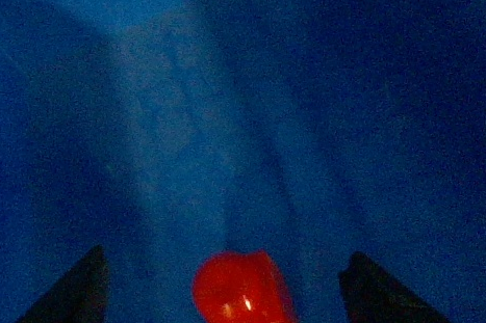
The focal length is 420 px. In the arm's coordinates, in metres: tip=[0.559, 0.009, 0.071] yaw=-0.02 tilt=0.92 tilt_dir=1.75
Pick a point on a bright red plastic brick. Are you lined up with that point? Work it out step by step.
Bright red plastic brick: pixel (244, 299)
Where the gripper would land if lowered straight down: (253, 285)
Gap right in the image ≈ -0.004 m
Gap up in the image ≈ -0.006 m
Image right, in the arm's axes = (cos(yaw), sin(yaw)) = (cos(-0.02), sin(-0.02)) = (1.000, -0.020)
Image up, in the arm's axes = (-sin(yaw), cos(yaw)) = (0.020, 1.000)
Move = gap right × image right + gap up × image up = -0.004 × (1.000, -0.020) + (-0.006) × (0.020, 1.000) = (-0.004, -0.006) m
Goal = tip + move = (0.559, 0.009) + (-0.004, -0.006) = (0.555, 0.003) m
Length of the move = √((-0.004)² + (-0.006)²) = 0.007 m
Lined up (within 0.02 m)? 0.007 < 0.02, so yes
